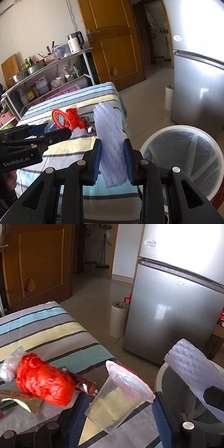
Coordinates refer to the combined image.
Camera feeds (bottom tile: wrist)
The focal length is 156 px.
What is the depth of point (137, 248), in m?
1.979
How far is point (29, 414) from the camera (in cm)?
17.7
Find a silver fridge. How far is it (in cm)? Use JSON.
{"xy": [185, 283], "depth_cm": 62.7}
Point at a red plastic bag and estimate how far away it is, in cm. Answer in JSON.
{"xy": [43, 381], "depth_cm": 16.5}
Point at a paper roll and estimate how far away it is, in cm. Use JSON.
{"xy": [119, 319], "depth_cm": 108.4}
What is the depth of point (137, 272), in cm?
70.0
